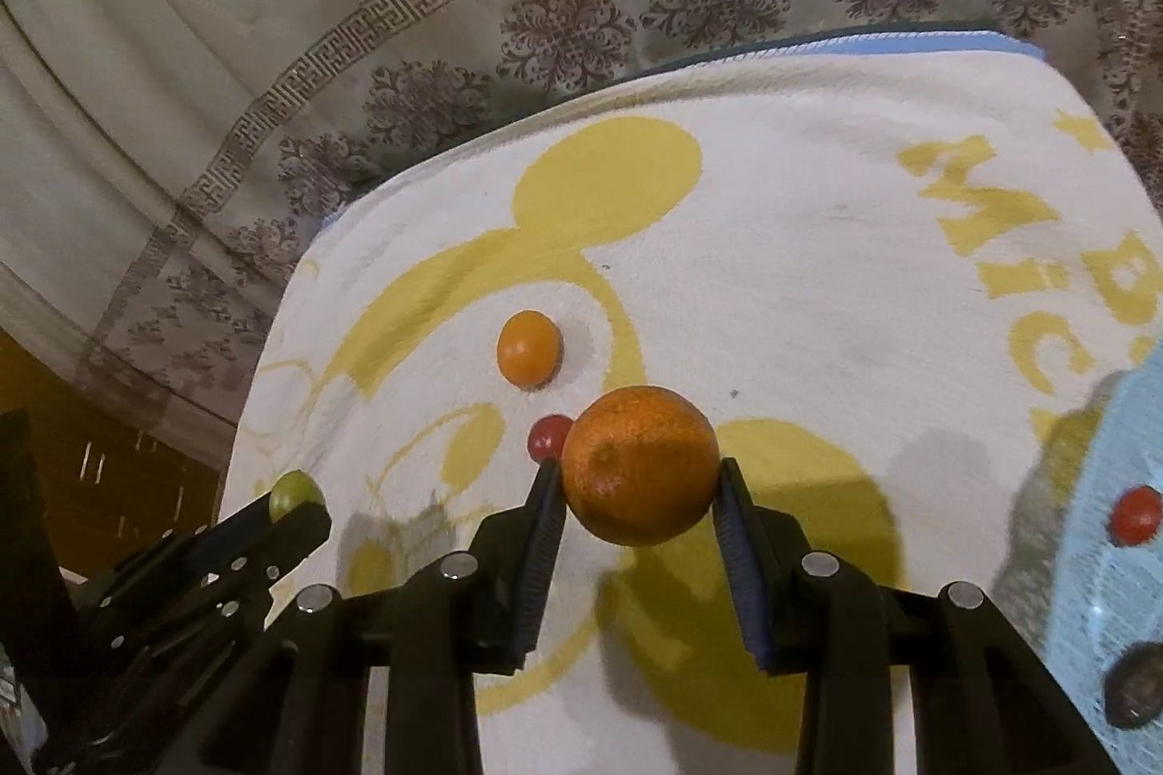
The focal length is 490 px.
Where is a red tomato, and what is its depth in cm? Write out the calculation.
Position in the image: (549, 434)
Opposite edges: (538, 462), (556, 414)
Apparent size = sqrt((556 - 538)^2 + (462 - 414)^2) = 51 px
True size ≈ 2.6 cm
Distance = focal length * true size / apparent size = 490 * 2.6 / 51 = 25.0 cm
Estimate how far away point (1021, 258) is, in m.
0.193
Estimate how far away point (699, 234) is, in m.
0.283
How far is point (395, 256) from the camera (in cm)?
38.8
